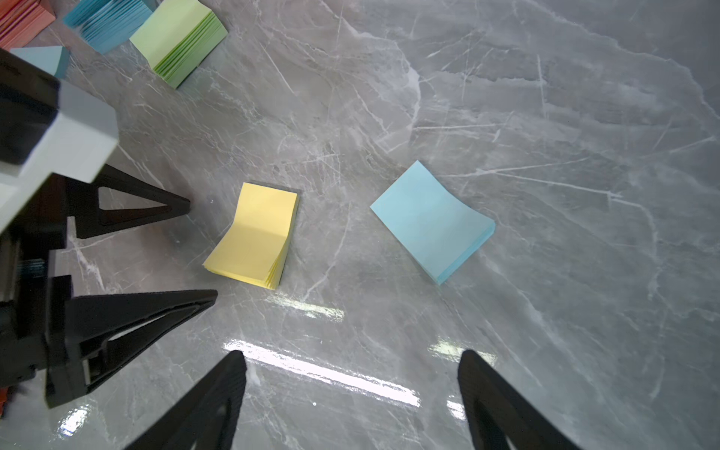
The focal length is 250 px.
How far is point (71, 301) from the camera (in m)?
0.12
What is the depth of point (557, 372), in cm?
17.6
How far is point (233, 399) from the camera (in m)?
0.09
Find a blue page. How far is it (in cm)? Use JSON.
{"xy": [438, 228], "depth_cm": 18.7}
